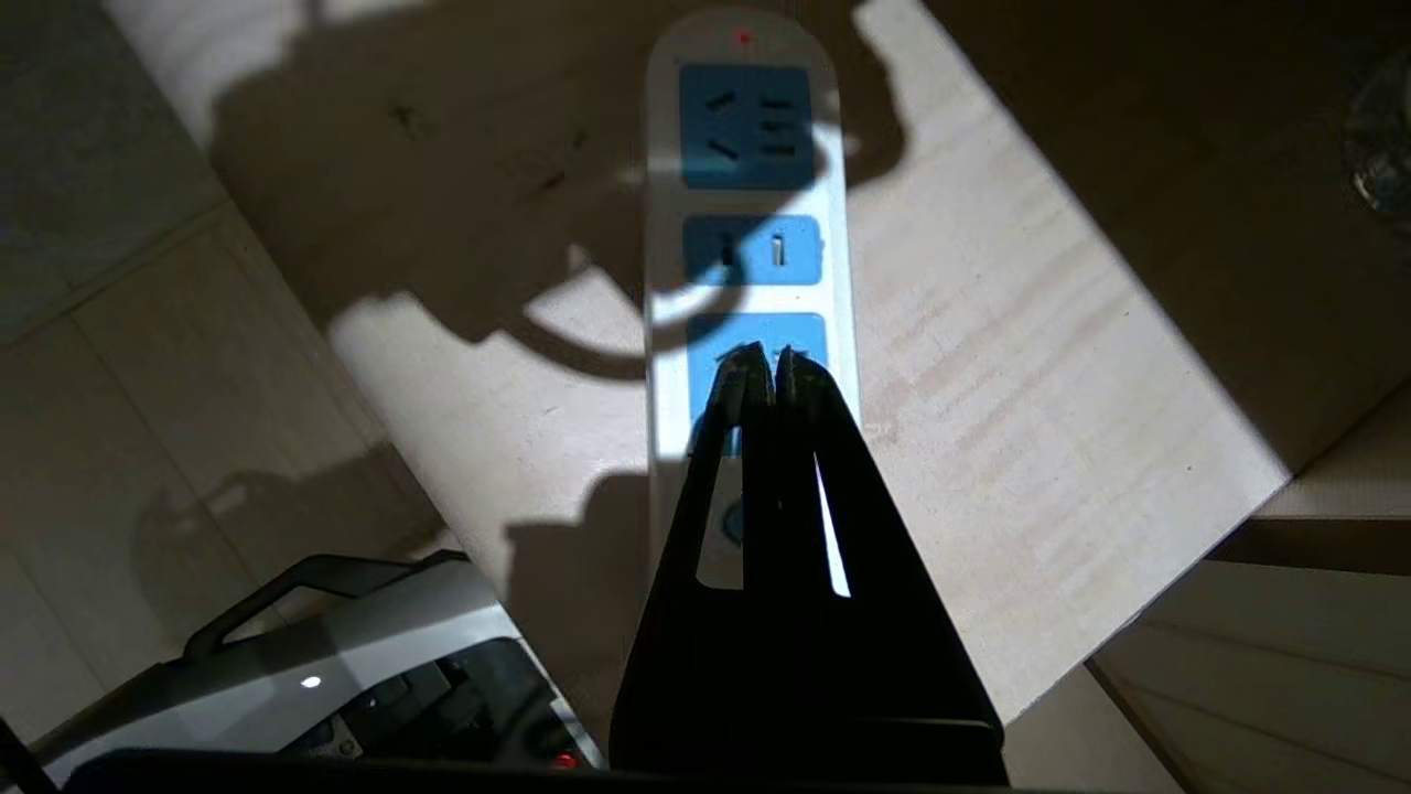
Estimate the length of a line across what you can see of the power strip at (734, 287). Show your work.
Physical size ≈ 5.0 cm
Edges: (646, 290), (850, 285)
Size in pixels = √((850 - 646)² + (290 - 285)²) = 204 px
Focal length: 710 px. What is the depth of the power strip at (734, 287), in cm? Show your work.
Distance from the camera = focal length · physical size / size in pixels = 710 · 5.0 / 204 = 17.4 cm
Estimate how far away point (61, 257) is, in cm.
90.9
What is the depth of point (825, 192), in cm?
17.7
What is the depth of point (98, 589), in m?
0.85
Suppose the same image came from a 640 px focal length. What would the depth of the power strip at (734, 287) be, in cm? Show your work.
Distance from the camera = focal length · physical size / size in pixels = 640 · 5.0 / 204 = 15.7 cm
